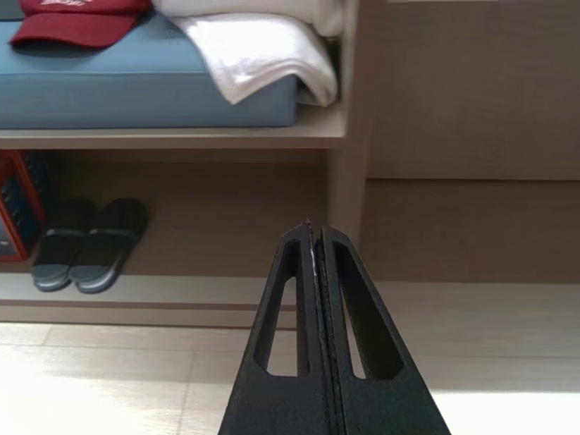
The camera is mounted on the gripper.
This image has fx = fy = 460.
**Question:** Would it be incorrect to say the slipper sits farther from the lens than the red cap located at [89, 23]?
**Answer:** no

**Question:** Which side of the slipper would you tap to send it away from the middle of the picture, left or right?
**Answer:** right

**Question:** Were the slipper exchanged with an item placed at the very middle of the picture, in which direction, left or right, would the slipper be carried?
**Answer:** right

